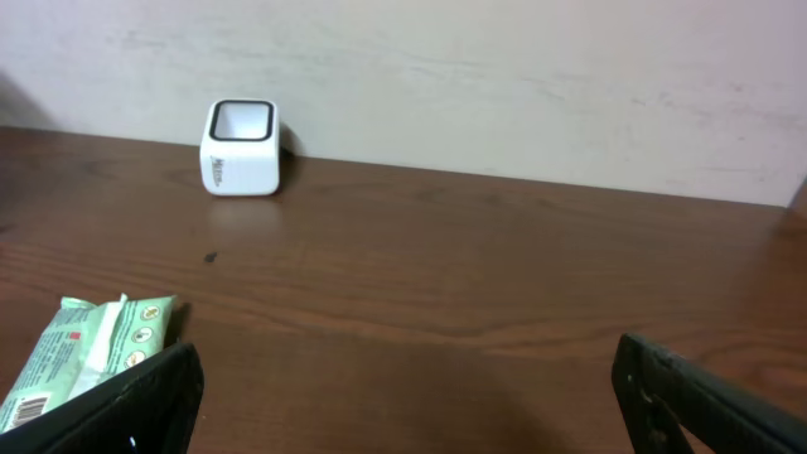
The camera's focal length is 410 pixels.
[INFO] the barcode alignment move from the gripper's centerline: Left 8.2 inches, down 4.6 inches
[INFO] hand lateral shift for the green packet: Left 7.7 inches
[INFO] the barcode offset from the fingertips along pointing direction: 3.6 inches
